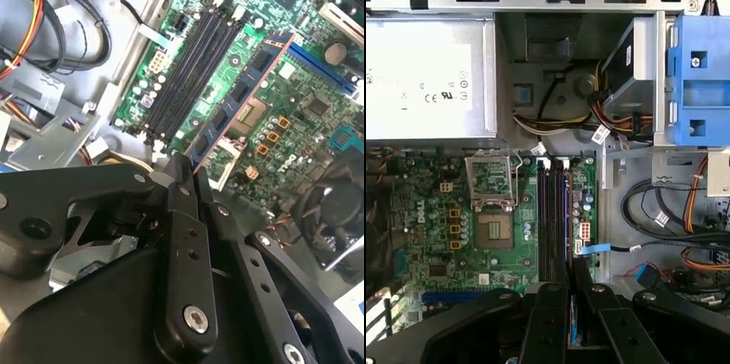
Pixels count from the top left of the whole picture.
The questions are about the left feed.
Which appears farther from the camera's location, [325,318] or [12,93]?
[12,93]

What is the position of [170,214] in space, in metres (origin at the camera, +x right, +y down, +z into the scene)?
(-0.004, 0.011, 0.096)

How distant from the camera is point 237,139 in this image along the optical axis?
1.117 ft

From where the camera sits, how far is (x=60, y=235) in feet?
0.226

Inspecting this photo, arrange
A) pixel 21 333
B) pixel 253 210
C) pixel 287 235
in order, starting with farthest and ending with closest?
pixel 253 210 → pixel 287 235 → pixel 21 333

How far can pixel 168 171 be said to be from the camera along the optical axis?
14.7 centimetres

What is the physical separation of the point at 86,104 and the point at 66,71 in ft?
0.136

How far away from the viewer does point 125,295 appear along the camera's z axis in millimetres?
69

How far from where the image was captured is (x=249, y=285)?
0.079 metres

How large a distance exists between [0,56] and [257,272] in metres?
0.284

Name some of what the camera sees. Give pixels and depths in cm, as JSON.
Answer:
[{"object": "long green ram", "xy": [241, 93], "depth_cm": 14.4}]

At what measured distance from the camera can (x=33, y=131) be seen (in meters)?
0.241

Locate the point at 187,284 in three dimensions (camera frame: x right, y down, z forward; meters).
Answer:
(0.001, 0.024, 0.071)

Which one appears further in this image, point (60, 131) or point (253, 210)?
point (253, 210)

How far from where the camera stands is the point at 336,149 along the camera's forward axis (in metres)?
0.335

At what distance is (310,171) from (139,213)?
0.309 meters

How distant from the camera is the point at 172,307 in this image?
6.2cm

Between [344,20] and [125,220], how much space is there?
287mm
